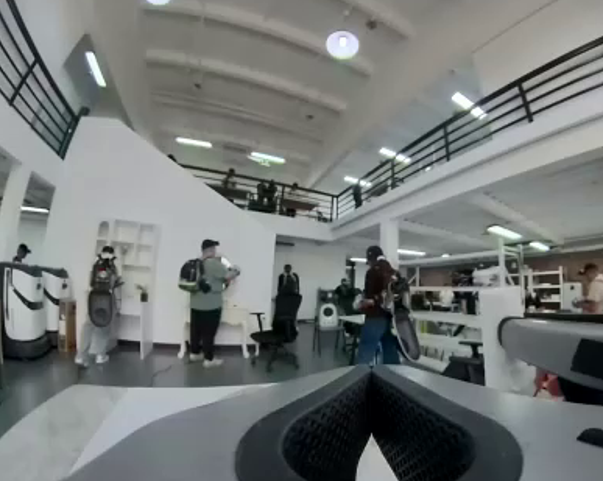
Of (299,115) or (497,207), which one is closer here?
(497,207)

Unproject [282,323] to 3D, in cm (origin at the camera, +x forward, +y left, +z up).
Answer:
(315.1, 28.0, -111.2)

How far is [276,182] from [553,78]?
18.947 ft

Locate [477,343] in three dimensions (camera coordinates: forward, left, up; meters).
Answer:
(1.568, -1.492, -0.918)

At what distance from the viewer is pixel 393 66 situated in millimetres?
4227

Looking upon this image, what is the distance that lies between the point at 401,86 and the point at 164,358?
243.21 inches

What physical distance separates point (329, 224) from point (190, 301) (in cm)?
373.2

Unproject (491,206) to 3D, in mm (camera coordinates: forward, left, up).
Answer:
(2819, -2842, 569)

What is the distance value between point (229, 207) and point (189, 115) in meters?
4.794

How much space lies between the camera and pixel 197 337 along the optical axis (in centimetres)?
313.7

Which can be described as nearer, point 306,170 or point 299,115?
point 299,115

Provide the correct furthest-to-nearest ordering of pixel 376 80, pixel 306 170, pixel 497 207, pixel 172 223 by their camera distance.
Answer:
1. pixel 306 170
2. pixel 376 80
3. pixel 172 223
4. pixel 497 207

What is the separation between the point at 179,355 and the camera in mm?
3079

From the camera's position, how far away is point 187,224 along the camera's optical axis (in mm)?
3779

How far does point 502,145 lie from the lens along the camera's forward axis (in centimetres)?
195.4

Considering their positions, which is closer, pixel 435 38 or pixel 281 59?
pixel 435 38

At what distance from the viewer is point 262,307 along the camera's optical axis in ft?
12.962

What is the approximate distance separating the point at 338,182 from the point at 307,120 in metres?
3.213

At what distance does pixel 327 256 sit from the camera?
6780mm

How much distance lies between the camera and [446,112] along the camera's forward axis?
5155 millimetres

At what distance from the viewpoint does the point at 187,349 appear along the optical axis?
3.263 m

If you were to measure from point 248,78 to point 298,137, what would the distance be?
8.585 feet

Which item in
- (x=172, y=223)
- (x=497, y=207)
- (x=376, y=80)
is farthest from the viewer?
(x=376, y=80)
